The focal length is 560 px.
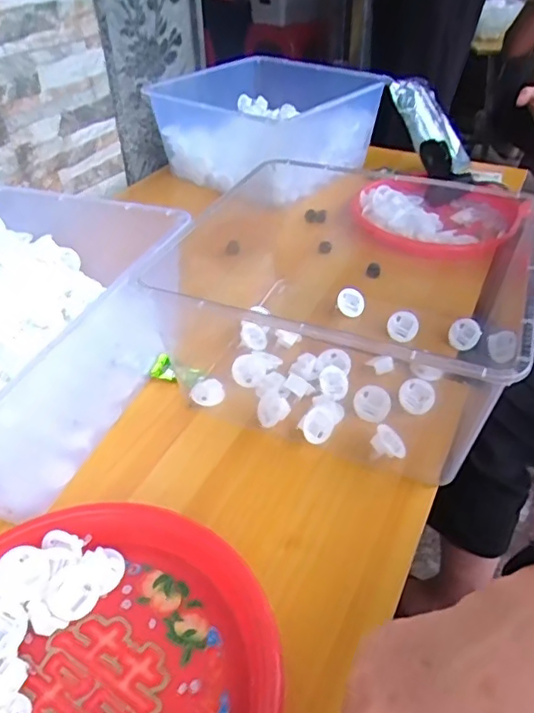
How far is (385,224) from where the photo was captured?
2.405 ft

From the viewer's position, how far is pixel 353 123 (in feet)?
2.709

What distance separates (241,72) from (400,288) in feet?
1.537

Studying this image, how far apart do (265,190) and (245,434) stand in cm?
41.8

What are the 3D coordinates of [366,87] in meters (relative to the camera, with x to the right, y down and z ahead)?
(0.143, -0.386, 0.799)

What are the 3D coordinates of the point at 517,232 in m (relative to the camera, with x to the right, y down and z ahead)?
(0.351, -0.174, 0.781)

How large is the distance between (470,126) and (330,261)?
4.133 ft

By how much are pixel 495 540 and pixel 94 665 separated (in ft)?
1.625

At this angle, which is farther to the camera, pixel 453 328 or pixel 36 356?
pixel 453 328

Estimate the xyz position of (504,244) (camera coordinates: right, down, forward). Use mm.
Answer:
(323, -152, 757)

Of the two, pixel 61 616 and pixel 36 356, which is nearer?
pixel 61 616

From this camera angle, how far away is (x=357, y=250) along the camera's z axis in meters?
0.720

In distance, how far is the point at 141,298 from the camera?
0.555 metres

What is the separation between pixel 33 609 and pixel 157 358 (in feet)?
0.828

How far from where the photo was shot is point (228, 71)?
90.4 centimetres

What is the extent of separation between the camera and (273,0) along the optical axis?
167.3 cm

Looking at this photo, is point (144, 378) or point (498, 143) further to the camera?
point (498, 143)

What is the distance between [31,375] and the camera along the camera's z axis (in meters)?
0.493

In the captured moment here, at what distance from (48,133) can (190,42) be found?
0.310m

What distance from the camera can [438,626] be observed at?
0.228 m

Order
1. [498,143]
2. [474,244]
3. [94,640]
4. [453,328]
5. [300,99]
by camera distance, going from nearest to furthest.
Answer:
1. [94,640]
2. [453,328]
3. [474,244]
4. [300,99]
5. [498,143]

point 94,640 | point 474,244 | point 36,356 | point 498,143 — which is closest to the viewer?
point 94,640

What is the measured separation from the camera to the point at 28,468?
17.64 inches
